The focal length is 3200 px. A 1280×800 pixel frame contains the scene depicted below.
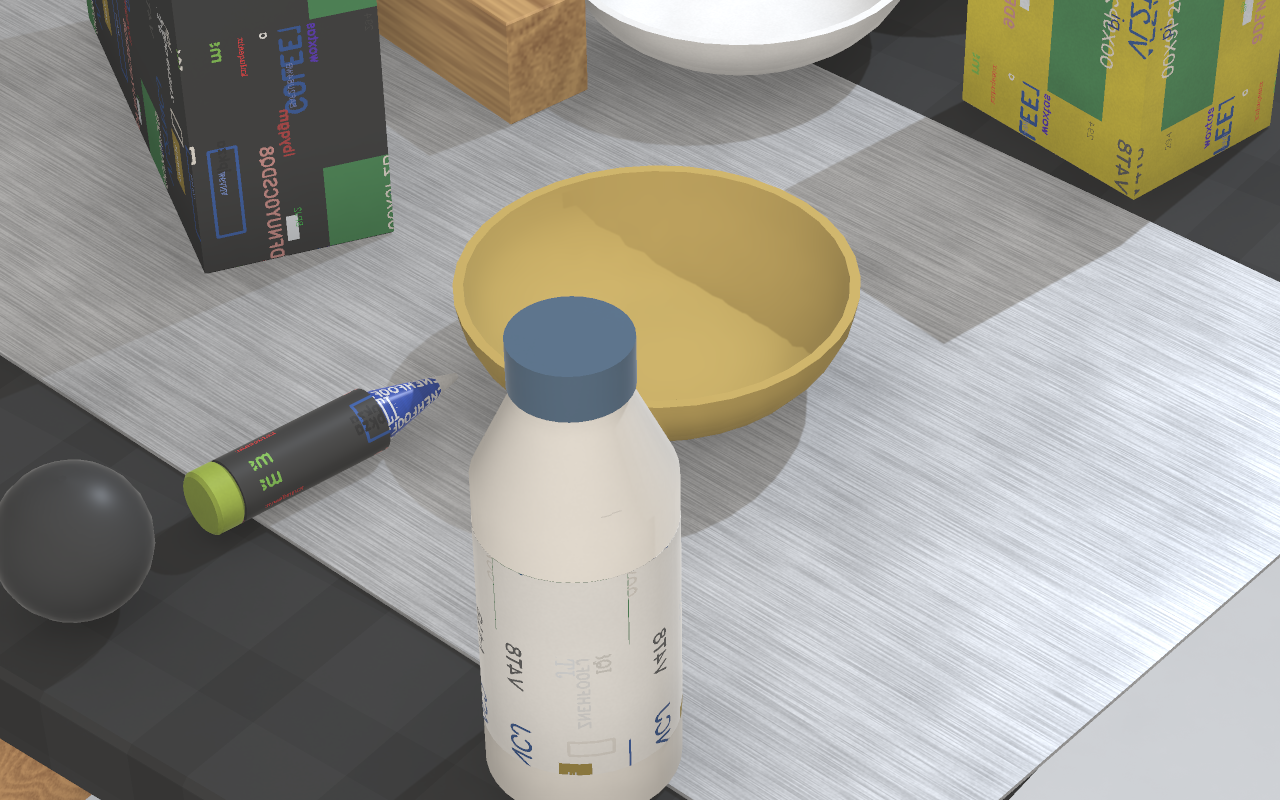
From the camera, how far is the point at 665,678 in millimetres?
767

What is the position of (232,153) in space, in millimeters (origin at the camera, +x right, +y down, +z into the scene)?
(-119, -72, 937)

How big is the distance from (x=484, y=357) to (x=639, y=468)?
0.515 feet

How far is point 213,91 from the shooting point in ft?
3.026

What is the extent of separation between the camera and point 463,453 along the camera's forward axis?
892 millimetres

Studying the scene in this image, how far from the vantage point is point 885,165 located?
3.281 ft

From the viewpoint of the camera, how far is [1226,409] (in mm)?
902

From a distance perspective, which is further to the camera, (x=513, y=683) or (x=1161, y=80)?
(x=1161, y=80)

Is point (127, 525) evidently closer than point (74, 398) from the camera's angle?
Yes

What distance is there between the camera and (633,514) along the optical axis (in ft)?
2.389

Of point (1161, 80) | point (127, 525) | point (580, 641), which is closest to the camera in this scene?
point (580, 641)

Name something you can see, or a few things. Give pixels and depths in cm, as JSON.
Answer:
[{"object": "ball", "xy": [74, 541], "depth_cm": 81.4}, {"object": "bottle", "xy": [577, 565], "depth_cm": 73.0}]

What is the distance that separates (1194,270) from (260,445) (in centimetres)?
28.7

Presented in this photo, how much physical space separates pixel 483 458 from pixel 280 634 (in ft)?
0.411

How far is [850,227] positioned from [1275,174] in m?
0.136

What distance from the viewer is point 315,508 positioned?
874 millimetres

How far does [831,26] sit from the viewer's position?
100.9cm

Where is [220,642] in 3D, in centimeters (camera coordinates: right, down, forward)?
(-10.9, 6.3, 83.5)
